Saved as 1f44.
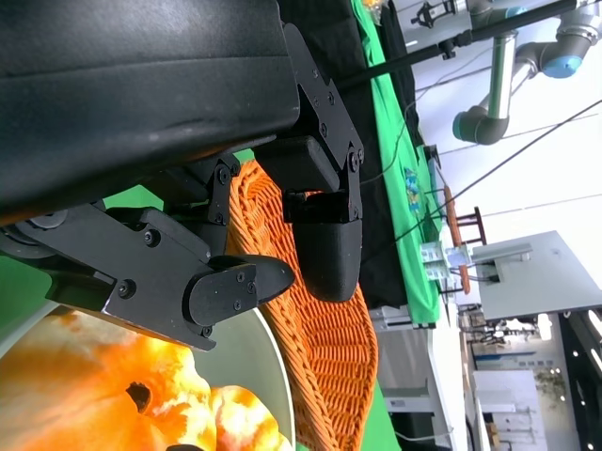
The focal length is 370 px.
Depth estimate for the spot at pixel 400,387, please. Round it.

around 48 inches

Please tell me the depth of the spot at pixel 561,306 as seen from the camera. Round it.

around 44 inches

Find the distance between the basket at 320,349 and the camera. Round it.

around 18 inches

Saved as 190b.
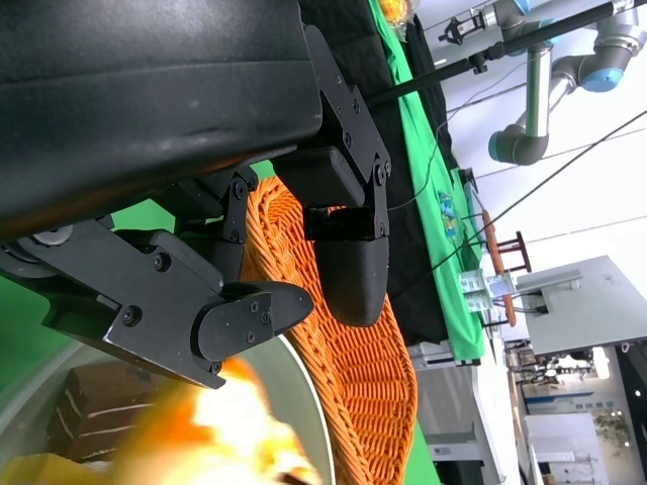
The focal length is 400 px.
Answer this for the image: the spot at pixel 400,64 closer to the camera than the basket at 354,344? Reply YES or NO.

NO

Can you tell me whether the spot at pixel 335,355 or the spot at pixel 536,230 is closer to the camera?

the spot at pixel 335,355

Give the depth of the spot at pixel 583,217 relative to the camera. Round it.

around 70 inches

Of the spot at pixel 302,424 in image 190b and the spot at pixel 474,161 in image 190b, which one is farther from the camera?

the spot at pixel 474,161 in image 190b

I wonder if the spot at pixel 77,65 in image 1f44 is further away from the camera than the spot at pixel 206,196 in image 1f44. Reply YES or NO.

NO

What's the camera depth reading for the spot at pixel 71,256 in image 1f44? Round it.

around 3 inches

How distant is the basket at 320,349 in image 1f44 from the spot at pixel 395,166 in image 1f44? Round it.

around 23 inches

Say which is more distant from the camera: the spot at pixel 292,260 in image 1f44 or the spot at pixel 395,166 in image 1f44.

the spot at pixel 395,166 in image 1f44

